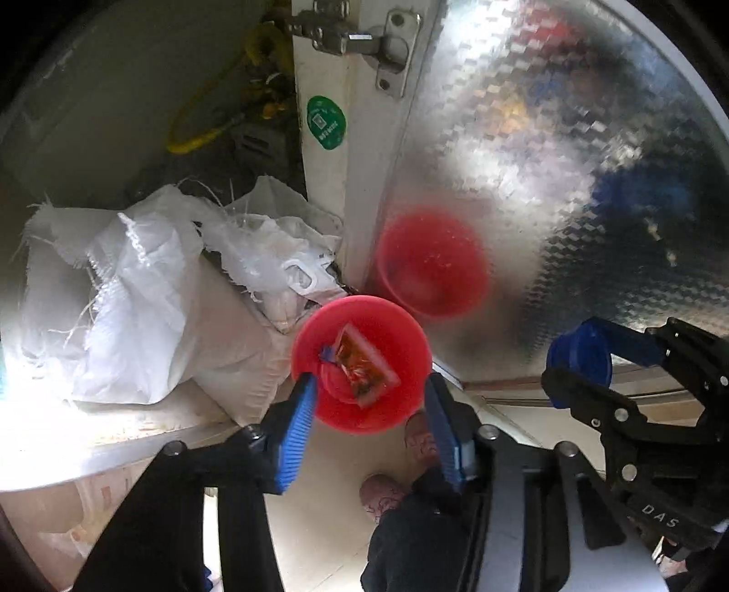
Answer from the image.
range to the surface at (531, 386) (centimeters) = 36.2
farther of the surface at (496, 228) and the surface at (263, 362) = surface at (263, 362)
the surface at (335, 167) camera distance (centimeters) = 26.0
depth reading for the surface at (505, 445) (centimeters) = 6.8
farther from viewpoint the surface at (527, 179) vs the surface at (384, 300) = surface at (384, 300)
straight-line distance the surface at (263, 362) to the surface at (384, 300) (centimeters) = 26.0
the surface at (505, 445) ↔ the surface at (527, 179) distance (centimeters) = 15.0
